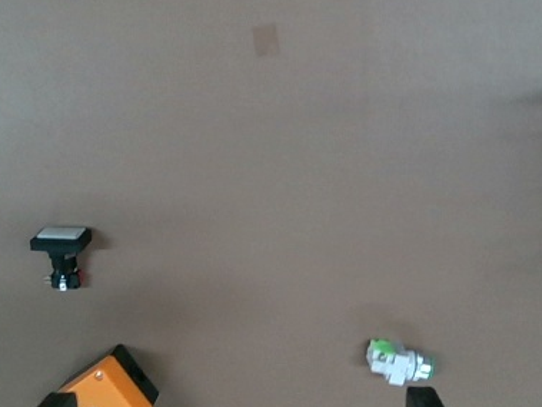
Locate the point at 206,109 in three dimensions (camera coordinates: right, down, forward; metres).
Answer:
(-0.063, -0.092, 0.546)

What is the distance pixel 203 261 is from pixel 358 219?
0.163 m

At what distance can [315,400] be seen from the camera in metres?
0.593

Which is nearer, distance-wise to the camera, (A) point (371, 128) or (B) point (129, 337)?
(A) point (371, 128)

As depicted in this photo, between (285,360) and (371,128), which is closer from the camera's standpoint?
(371,128)

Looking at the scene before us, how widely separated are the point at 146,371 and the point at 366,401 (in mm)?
237

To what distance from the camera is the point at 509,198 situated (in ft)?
1.803

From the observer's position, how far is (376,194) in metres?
0.553

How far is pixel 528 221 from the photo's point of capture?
55.3 centimetres

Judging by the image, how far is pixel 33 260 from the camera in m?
0.578

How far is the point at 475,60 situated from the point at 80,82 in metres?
0.386

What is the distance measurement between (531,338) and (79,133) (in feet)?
1.667

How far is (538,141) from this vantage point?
0.539 metres

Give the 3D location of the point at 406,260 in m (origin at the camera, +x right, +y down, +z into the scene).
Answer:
(0.138, 0.057, 0.563)

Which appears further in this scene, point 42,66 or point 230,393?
point 230,393

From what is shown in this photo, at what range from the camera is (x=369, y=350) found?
567 mm

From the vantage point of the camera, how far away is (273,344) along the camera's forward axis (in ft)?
1.915

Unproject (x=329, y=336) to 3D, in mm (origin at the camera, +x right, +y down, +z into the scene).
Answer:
(61, 138, 580)

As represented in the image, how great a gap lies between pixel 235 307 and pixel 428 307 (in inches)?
7.85

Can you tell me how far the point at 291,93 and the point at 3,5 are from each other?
293mm

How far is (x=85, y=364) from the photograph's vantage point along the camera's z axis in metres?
0.595
